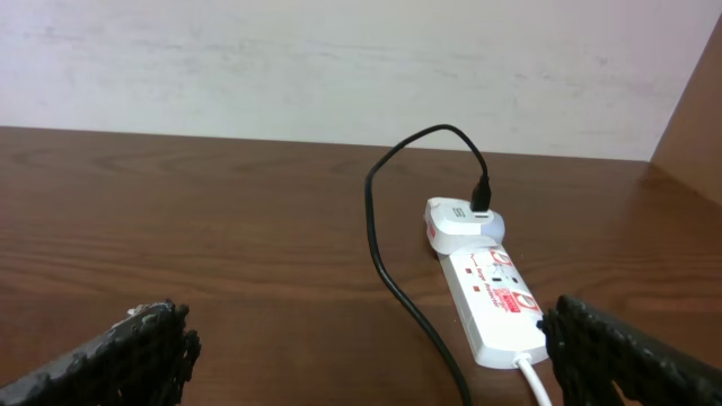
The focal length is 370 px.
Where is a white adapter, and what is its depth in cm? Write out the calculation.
Position in the image: (498, 306)
Endpoints: (456, 200), (520, 366)
Size in the image = sqrt((520 - 456)^2 + (366 - 200)^2) = 178 px
Actual size ≈ 15.5 cm
Distance from the camera = focal length * actual size / size in the image = 370 * 15.5 / 178 = 32.2 cm
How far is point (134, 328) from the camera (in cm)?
7.6
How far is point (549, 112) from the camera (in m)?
0.609
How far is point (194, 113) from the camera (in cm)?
58.5
